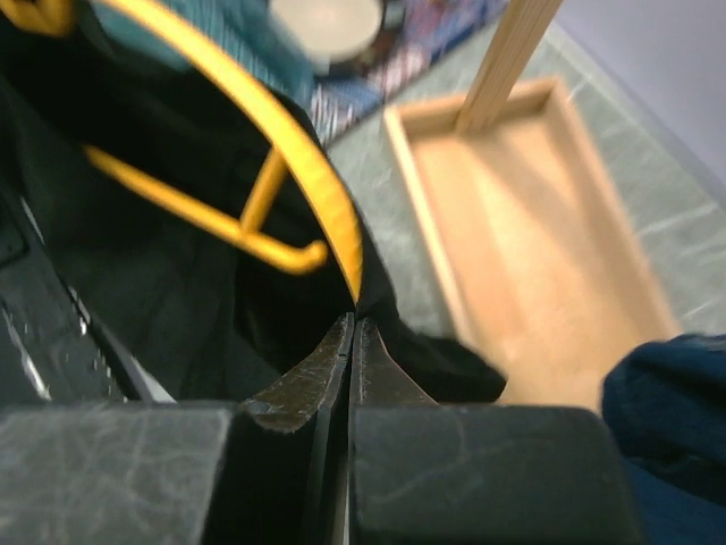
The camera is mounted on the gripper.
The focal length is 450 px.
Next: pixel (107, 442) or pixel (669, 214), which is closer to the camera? pixel (107, 442)
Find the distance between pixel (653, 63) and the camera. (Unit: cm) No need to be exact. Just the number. 58
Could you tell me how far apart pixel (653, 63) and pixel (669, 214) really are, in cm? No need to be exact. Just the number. 20
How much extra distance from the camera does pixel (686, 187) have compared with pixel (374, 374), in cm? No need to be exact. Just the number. 50
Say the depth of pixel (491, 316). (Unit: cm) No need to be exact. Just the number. 52
